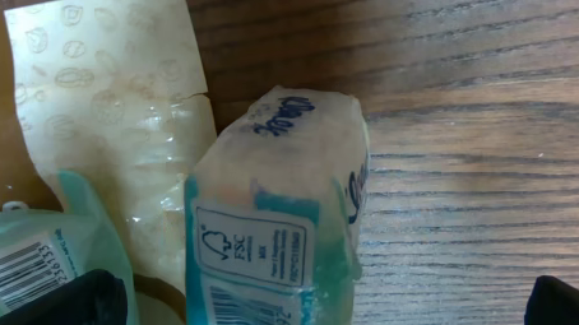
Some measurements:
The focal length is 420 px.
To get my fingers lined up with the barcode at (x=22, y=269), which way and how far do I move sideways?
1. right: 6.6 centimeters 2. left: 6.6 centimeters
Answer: 2. left: 6.6 centimeters
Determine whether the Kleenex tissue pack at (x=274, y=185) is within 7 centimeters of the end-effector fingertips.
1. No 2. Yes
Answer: 2. Yes
